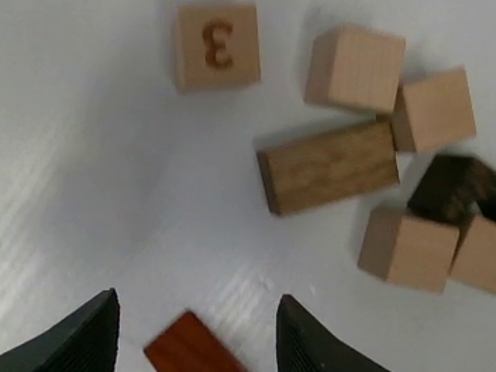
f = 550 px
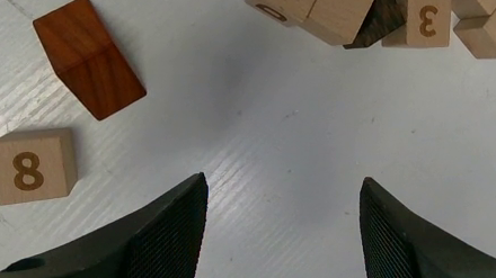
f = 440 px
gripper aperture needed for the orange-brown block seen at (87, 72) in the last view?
roughly 30mm
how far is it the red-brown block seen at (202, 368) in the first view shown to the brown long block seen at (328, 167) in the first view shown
About 104mm apart.
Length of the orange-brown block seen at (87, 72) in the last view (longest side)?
Around 58mm, longest side.
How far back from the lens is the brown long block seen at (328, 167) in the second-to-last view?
Close to 242mm.
